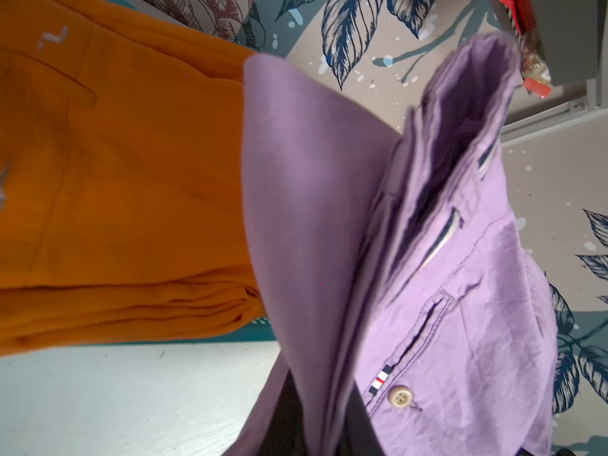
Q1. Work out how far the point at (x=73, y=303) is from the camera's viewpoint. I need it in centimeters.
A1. 17.4 cm

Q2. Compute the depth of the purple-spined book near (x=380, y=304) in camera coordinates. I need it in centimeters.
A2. I can't answer that: there isn't a purple-spined book in the photo.

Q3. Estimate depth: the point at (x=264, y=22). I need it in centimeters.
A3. 39.5 cm

